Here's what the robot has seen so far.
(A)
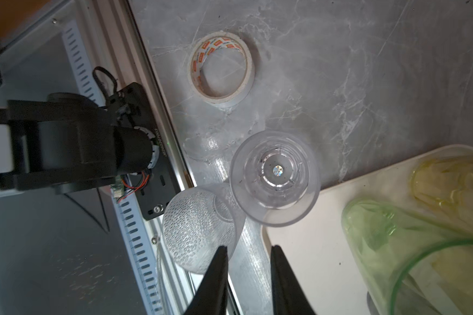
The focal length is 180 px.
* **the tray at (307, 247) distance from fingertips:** 18.3 centimeters.
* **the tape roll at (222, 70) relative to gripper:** Left by 4.1 centimeters / up by 6.5 centimeters / forward by 23.2 centimeters.
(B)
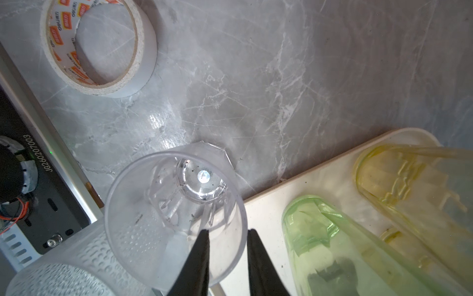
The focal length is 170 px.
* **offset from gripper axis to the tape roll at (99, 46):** Left by 12.9 centimeters / up by 9.3 centimeters.
